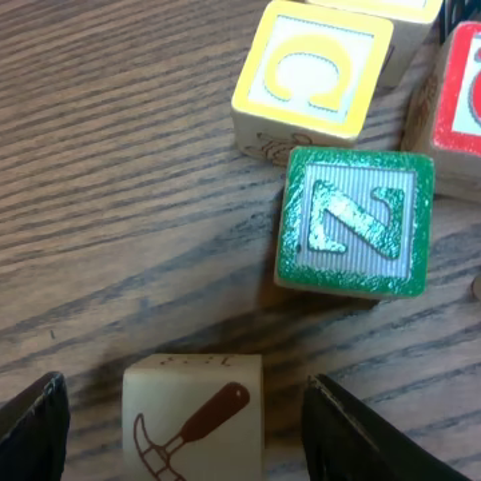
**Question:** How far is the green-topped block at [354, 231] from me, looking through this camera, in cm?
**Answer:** 9.0 centimeters

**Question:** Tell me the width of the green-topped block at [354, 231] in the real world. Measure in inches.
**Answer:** 1.2 inches

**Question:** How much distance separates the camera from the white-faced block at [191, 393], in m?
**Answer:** 0.092 meters

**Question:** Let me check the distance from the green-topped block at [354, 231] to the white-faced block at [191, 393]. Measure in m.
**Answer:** 0.048 meters

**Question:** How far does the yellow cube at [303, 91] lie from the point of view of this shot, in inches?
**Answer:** 3.9 inches

